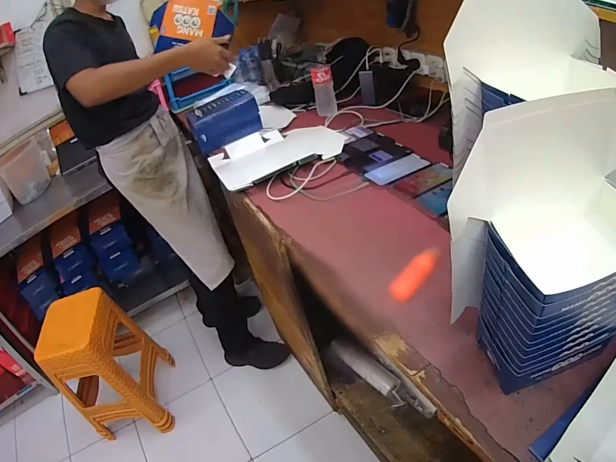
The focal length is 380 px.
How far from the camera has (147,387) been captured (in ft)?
3.949

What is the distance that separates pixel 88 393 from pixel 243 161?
3.555ft

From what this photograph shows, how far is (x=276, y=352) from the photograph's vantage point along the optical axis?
1.455 m

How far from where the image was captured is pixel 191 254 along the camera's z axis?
1175 mm

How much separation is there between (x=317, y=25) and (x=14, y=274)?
1970 millimetres

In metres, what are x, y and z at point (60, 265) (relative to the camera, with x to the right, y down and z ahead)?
(-1.166, 0.130, 1.494)

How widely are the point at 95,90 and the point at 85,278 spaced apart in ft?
3.739

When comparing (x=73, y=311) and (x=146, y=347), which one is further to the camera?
(x=146, y=347)

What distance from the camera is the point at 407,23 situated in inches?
47.19

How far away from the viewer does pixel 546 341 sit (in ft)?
1.099

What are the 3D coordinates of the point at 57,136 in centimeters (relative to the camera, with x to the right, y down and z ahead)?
(-130.5, -50.2, 160.9)

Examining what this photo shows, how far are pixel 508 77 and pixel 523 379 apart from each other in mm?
387

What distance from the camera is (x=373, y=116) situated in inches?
43.79

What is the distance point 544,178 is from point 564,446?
30.8cm

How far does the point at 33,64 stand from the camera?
1384 millimetres

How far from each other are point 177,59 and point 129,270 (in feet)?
3.762

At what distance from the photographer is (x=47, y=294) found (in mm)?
1473

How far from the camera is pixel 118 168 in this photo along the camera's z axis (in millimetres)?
1036

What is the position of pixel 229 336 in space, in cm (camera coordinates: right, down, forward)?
(-30.7, 39.5, 138.7)
